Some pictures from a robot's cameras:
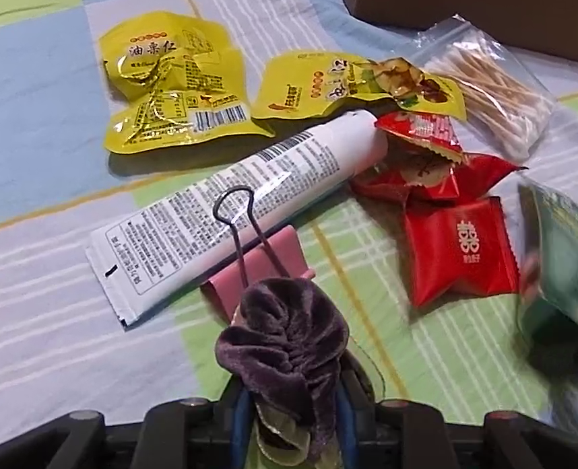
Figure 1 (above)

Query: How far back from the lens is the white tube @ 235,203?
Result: In this image, the depth of the white tube @ 235,203 is roughly 200 mm.
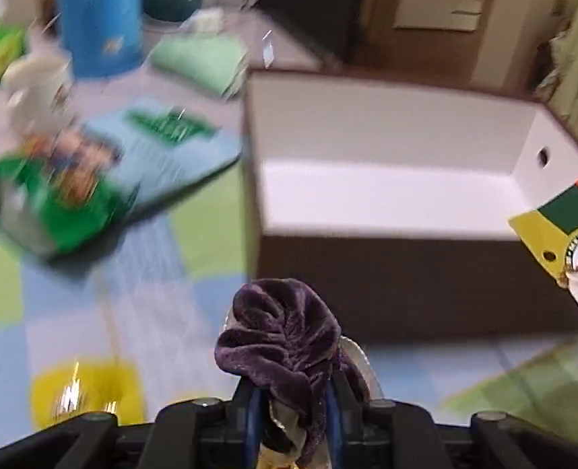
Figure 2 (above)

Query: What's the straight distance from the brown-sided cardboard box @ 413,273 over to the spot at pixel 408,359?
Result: The brown-sided cardboard box @ 413,273 and the spot at pixel 408,359 are 89 mm apart.
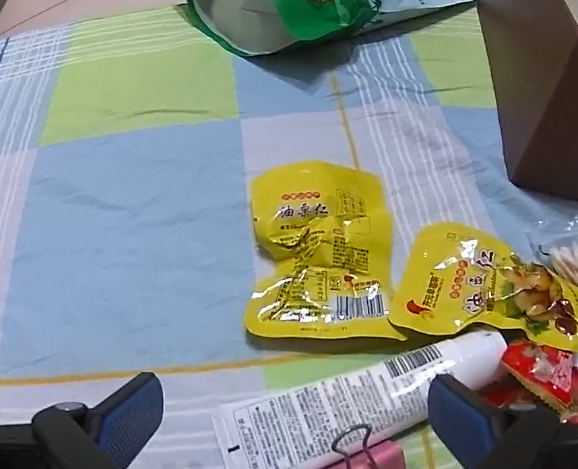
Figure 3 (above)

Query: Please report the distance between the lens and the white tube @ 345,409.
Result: Judging by eye, the white tube @ 345,409 is 209 mm from the camera.
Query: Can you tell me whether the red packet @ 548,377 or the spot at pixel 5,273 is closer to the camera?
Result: Out of the red packet @ 548,377 and the spot at pixel 5,273, closest to the camera is the red packet @ 548,377.
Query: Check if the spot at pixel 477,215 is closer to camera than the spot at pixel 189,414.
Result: no
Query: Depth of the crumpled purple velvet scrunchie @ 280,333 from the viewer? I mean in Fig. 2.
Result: The crumpled purple velvet scrunchie @ 280,333 appears at a camera distance of 140 mm.
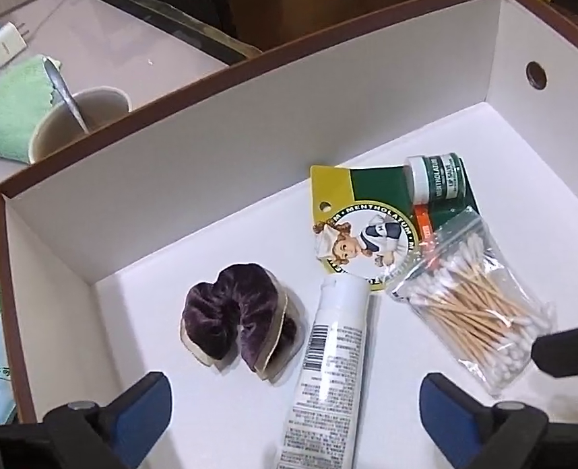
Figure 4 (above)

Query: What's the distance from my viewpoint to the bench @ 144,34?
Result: The bench @ 144,34 has a depth from the camera of 511 mm.
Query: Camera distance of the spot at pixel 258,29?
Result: The camera is separated from the spot at pixel 258,29 by 1737 mm.
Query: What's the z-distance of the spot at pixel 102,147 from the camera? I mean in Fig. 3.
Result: The spot at pixel 102,147 sits 319 mm from the camera.
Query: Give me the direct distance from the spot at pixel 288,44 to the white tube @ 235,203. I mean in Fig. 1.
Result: The white tube @ 235,203 lies at a distance from the spot at pixel 288,44 of about 140 mm.
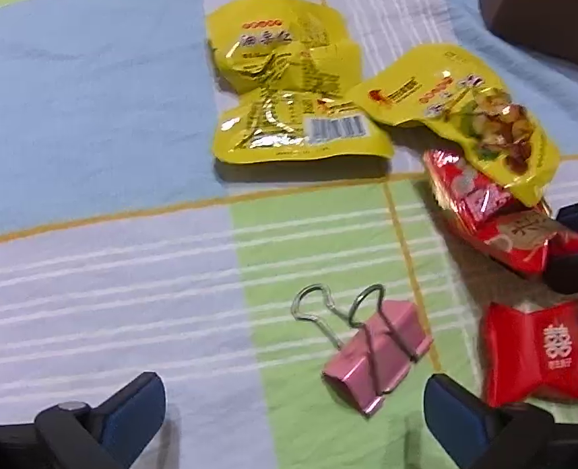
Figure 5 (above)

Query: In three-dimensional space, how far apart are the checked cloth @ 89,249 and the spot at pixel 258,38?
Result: The distance from the checked cloth @ 89,249 to the spot at pixel 258,38 is 127 mm.
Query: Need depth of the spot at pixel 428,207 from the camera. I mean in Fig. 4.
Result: The image puts the spot at pixel 428,207 at a depth of 322 mm.
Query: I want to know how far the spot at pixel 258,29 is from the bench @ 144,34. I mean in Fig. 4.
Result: From the spot at pixel 258,29 to the bench @ 144,34 it is 1336 mm.
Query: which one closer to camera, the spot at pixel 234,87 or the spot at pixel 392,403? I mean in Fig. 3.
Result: Comparing the spot at pixel 234,87 and the spot at pixel 392,403, the smaller distance from the camera belongs to the spot at pixel 392,403.
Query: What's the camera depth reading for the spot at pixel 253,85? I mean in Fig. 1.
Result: The camera sees the spot at pixel 253,85 at a depth of 267 mm.
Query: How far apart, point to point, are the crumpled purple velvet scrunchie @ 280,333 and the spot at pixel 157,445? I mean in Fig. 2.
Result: Straight-line distance, the crumpled purple velvet scrunchie @ 280,333 to the spot at pixel 157,445: 63 mm.
